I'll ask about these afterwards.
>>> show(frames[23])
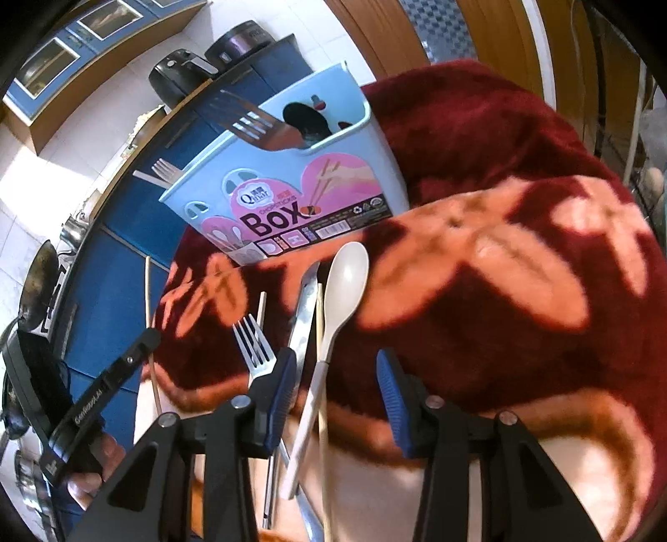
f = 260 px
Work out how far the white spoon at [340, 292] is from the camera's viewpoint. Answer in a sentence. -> Along the camera's viewing axis, the white spoon at [340, 292] is 16.0 cm out.
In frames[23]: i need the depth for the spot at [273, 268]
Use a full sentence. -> The distance between the camera and the spot at [273, 268] comes out to 21.9 cm.
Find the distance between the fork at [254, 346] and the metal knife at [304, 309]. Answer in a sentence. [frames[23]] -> The 3D distance between the fork at [254, 346] and the metal knife at [304, 309] comes to 4.4 cm.
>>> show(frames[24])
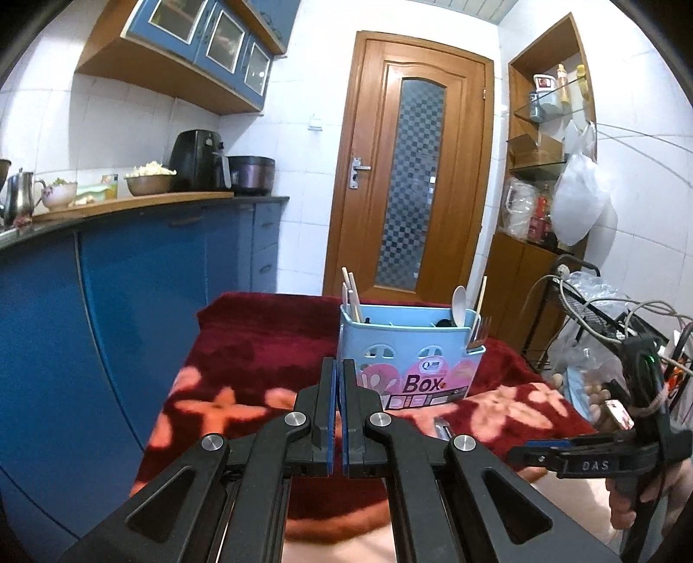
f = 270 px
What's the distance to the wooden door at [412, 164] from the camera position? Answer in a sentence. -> The distance from the camera to the wooden door at [412, 164] is 132.3 cm.
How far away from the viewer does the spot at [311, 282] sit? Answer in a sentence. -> Seen from the camera, the spot at [311, 282] lies at a depth of 162.8 cm.
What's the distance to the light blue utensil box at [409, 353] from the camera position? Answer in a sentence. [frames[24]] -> The light blue utensil box at [409, 353] sits 27.8 cm from the camera.
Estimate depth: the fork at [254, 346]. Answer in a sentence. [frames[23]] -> The photo places the fork at [254, 346] at a depth of 16.7 cm.
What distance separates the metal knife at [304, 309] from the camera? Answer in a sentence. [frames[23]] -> The photo places the metal knife at [304, 309] at a depth of 17.5 cm.
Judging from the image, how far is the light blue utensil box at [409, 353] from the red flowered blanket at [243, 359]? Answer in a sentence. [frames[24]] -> The distance from the light blue utensil box at [409, 353] to the red flowered blanket at [243, 359] is 22.3 cm.
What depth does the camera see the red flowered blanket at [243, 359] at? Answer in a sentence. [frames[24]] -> The estimated depth of the red flowered blanket at [243, 359] from the camera is 34.8 cm.
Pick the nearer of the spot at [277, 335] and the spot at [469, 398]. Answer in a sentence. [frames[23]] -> Weighing the spot at [277, 335] against the spot at [469, 398] for camera distance, the nearer is the spot at [469, 398].
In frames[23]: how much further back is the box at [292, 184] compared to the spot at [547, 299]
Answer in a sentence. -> The box at [292, 184] is farther from the camera than the spot at [547, 299] by 6.3 cm.
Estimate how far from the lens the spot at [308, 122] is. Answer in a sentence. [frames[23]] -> The z-distance from the camera to the spot at [308, 122] is 16.4 cm.
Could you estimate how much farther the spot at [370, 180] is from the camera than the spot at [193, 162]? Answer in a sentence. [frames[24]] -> The difference in camera distance, the spot at [370, 180] minus the spot at [193, 162], is 52.7 cm.
